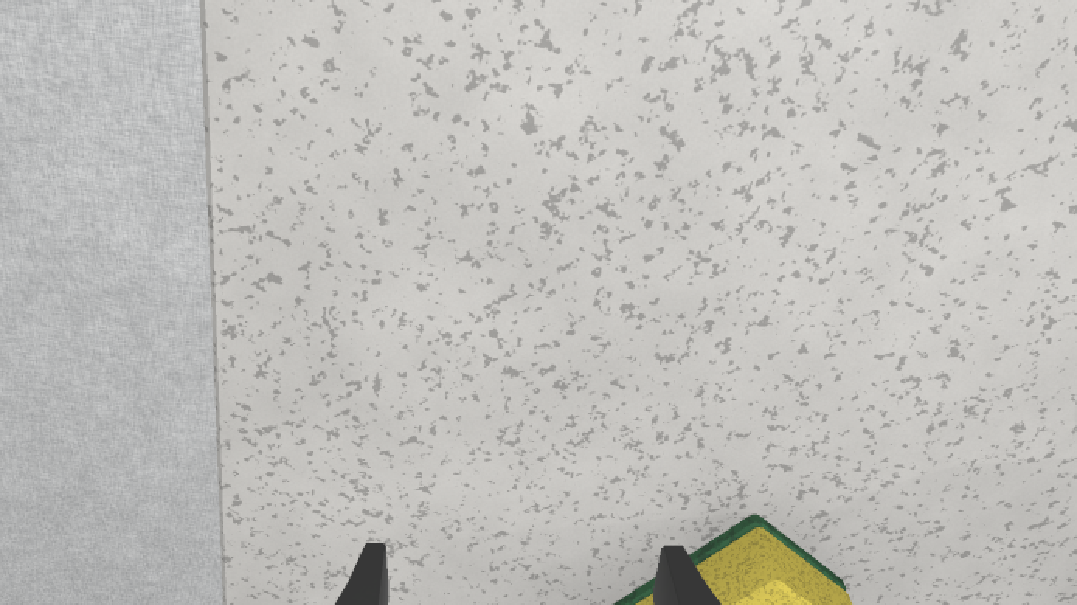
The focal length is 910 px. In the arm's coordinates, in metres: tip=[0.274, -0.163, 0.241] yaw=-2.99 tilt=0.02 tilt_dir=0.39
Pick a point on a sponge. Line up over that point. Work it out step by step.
Sponge: at (761, 601)
Where the gripper would land: (509, 188)
Error right in the picture: about 0.094 m
Error up in the picture: about -0.140 m
Picture right, in the arm's axes = (cos(yaw), sin(yaw)) = (cos(-2.99), sin(-2.99)) = (-0.989, -0.151)
Picture up, in the arm's axes = (-sin(yaw), cos(yaw)) = (0.151, -0.989)
Move = error right * picture right + error up * picture up = 0.094 * (-0.989, -0.151) + (-0.140) * (0.151, -0.989) = (-0.114, 0.124) m
New position = tip + move = (0.274, -0.163) + (-0.114, 0.124) = (0.160, -0.039) m
Length of the move = sqrt((-0.114)^2 + 0.124^2) = 0.168 m
Lined up to begin with (within 0.02 m)? 0.168 >= 0.02, so no
